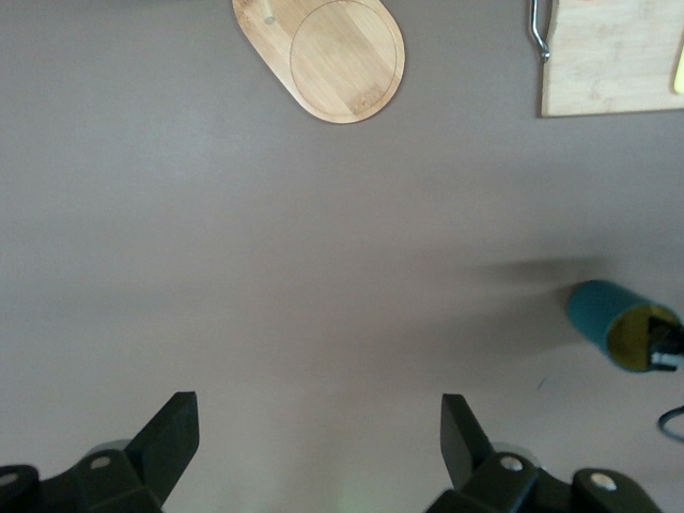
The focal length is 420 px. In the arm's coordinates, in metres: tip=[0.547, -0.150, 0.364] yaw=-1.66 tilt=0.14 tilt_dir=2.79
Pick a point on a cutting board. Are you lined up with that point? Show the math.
Cutting board: pixel (333, 52)
Where the gripper would land: (347, 245)
Offset right in the image ≈ -0.010 m
Offset up in the image ≈ 0.225 m
Image right, in the arm's axes = (cos(yaw), sin(yaw)) = (cos(-1.66), sin(-1.66)) = (-0.089, -0.996)
Image up, in the arm's axes = (-sin(yaw), cos(yaw)) = (0.996, -0.089)
Move = offset right * image right + offset up * image up = -0.010 * (-0.089, -0.996) + 0.225 * (0.996, -0.089) = (0.225, -0.010) m
Goal = tip + move = (0.547, -0.150) + (0.225, -0.010) = (0.772, -0.160) m
Length of the move = sqrt(0.225^2 + (-0.010)^2) = 0.225 m
Lined up (within 0.02 m)? 0.225 >= 0.02, so no
